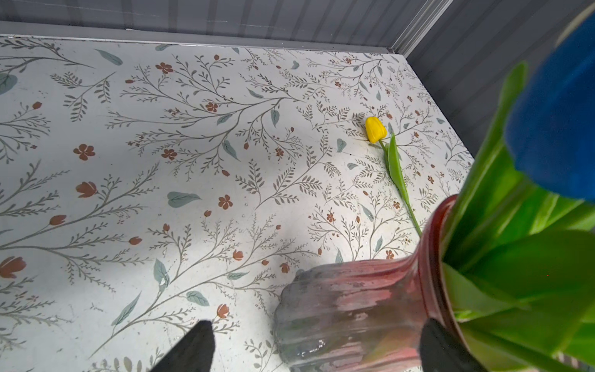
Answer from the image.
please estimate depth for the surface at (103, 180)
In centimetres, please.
27.1 centimetres
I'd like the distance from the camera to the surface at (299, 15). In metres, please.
0.470 metres
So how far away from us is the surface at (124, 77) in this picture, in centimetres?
32.7 centimetres
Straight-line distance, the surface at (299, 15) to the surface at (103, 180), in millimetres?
400 millimetres
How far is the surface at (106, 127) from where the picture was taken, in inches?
11.6 inches
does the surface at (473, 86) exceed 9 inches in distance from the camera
yes
